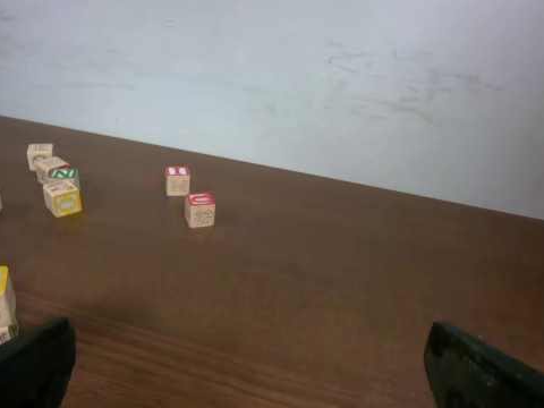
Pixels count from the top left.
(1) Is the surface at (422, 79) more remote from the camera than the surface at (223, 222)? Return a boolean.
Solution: true
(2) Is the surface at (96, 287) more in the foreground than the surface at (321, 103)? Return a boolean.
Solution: true
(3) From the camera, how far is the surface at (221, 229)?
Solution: It's 444mm away.
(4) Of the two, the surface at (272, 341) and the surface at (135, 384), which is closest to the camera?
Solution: The closer one is the surface at (135, 384).
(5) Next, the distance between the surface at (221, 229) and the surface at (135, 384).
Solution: Roughly 216mm.
